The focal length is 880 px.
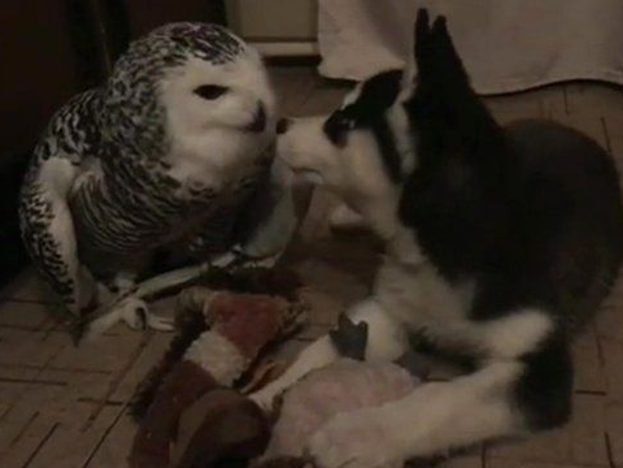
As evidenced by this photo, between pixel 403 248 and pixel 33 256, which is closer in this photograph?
pixel 403 248

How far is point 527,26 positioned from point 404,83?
4.71 ft

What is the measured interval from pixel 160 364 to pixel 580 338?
2.08 feet

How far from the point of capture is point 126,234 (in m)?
1.35

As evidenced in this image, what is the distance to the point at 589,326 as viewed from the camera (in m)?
1.37

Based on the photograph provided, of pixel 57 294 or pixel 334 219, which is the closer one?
pixel 57 294

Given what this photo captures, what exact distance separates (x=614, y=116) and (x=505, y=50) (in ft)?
1.17

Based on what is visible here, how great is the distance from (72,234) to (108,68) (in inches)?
23.5

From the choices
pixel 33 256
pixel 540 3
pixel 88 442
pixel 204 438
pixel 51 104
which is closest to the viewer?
pixel 204 438

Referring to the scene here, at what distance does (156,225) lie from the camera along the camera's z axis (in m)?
1.33

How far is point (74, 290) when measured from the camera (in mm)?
1395

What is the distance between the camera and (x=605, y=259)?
4.42 feet

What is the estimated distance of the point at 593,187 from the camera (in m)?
1.37

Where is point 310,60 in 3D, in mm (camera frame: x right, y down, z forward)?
(-2, -542, 2758)

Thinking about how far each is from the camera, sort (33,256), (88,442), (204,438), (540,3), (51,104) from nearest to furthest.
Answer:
1. (204,438)
2. (88,442)
3. (33,256)
4. (51,104)
5. (540,3)

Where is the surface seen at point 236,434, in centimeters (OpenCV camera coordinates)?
(-9, 23, 102)

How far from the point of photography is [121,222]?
1337 millimetres

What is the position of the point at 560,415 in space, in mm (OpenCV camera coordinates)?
(316, 230, 1115)

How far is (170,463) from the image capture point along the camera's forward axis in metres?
1.05

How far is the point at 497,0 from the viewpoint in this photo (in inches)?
93.7

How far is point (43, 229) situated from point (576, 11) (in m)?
1.62

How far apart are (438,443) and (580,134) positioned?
719 mm

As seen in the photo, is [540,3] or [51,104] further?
[540,3]
